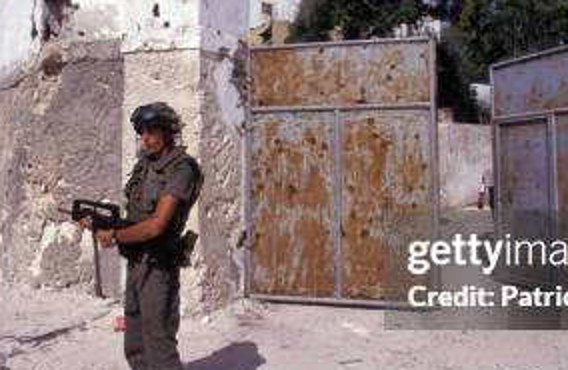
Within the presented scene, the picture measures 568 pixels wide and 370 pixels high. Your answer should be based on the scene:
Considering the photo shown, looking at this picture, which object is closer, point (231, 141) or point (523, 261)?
point (231, 141)

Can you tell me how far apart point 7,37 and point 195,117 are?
13.6ft

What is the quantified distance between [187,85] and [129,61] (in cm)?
53

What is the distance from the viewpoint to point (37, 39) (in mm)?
5471

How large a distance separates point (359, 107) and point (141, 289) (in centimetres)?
279

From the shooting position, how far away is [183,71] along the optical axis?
455cm

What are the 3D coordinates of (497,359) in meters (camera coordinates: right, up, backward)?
(1.37, -1.11, -3.92)

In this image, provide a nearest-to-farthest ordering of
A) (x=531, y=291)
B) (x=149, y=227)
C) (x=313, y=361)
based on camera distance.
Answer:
(x=149, y=227) → (x=313, y=361) → (x=531, y=291)

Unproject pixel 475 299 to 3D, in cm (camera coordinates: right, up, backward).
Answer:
(172, -101, -545)

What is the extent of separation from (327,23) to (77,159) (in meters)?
15.3

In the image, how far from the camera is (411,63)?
484cm

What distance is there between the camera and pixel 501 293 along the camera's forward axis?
5.68 meters

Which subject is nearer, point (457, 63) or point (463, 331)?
point (463, 331)

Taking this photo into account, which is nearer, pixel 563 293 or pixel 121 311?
pixel 121 311

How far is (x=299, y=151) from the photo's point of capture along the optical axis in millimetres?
5015

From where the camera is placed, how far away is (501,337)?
438 centimetres

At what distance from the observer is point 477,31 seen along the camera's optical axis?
1949cm

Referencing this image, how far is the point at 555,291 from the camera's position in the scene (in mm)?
5361

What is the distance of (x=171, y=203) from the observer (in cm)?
261

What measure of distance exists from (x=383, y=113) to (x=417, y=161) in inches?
19.0

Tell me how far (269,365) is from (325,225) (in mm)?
1495

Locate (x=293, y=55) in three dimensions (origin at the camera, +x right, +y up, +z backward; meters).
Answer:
(0.08, 1.14, -5.07)

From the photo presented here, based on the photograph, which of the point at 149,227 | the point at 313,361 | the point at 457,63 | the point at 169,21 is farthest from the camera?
the point at 457,63
